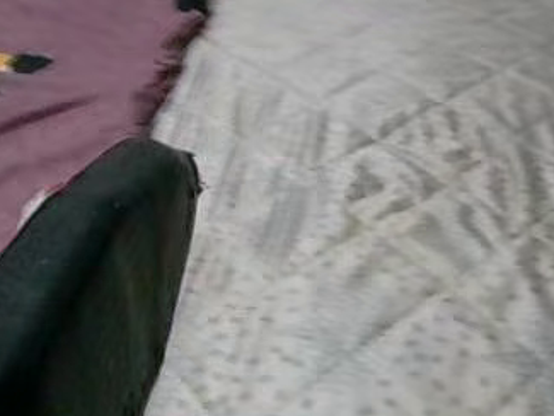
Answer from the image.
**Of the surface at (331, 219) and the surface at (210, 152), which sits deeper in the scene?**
the surface at (210, 152)

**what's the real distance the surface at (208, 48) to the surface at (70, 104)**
197 mm

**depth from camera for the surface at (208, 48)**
876 mm

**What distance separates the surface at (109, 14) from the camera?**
919 mm

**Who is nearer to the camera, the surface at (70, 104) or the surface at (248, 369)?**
the surface at (248, 369)

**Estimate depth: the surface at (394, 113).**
721 mm

